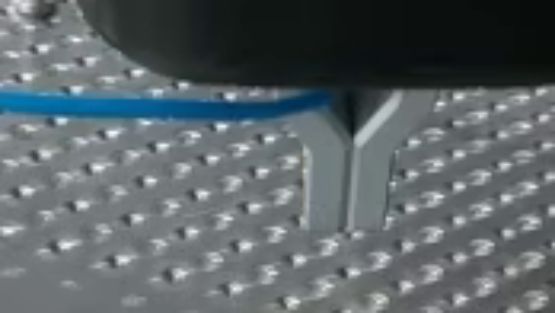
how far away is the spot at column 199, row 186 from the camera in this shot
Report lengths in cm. About 36.3 centimeters.
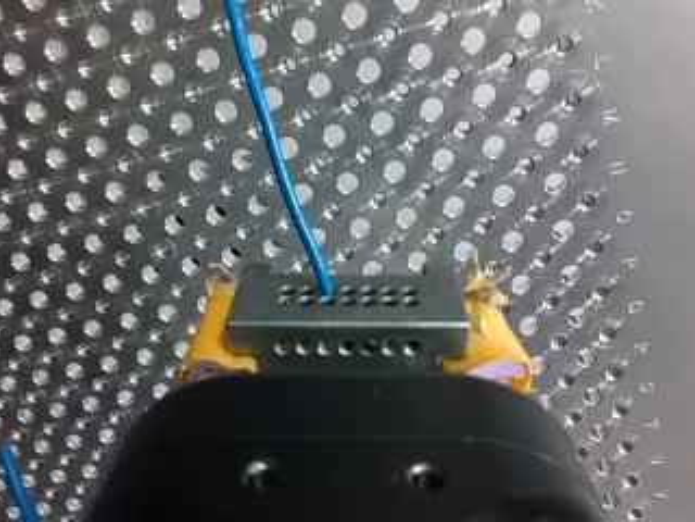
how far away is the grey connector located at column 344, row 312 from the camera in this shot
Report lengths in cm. About 11.8 centimeters.
